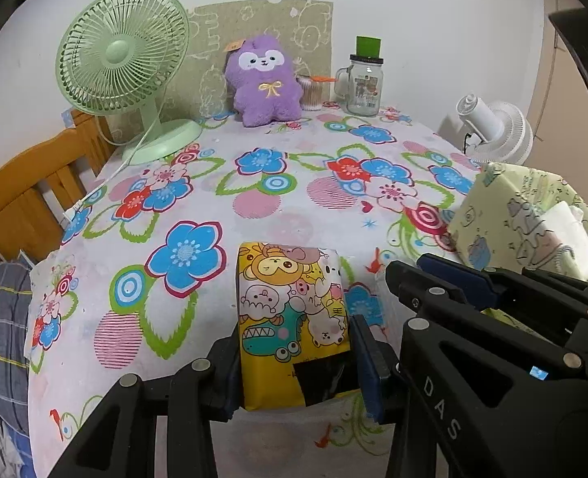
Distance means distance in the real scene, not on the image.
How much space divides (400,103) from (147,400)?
0.840m

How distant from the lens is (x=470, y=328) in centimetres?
6.3

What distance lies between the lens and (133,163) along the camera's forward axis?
0.385m

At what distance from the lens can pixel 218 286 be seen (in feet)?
0.670

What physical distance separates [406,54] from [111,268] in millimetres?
826

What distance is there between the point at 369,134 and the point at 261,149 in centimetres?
20.3

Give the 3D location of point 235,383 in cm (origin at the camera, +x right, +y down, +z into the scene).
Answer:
(-2.0, 4.8, 7.3)

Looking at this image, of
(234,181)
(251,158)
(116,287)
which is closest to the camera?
(116,287)

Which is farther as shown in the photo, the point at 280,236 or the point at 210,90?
the point at 210,90

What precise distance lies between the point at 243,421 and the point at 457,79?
1016mm

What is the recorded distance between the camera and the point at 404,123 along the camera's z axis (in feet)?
1.609

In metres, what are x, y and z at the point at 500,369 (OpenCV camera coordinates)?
(0.055, 0.034, 0.043)

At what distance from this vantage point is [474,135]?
1.979 ft

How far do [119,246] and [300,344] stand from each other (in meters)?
0.257

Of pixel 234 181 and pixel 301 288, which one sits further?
pixel 234 181

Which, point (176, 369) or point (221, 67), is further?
point (221, 67)

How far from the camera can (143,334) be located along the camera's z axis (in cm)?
17.0

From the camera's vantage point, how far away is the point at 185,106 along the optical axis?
501 millimetres

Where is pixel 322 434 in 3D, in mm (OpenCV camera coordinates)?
(18, 122, 123)

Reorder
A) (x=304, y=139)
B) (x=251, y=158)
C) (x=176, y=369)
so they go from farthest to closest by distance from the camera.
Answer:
(x=304, y=139), (x=251, y=158), (x=176, y=369)

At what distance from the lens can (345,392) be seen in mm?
87

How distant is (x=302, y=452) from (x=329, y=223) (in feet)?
0.677

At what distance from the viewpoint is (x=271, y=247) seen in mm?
118
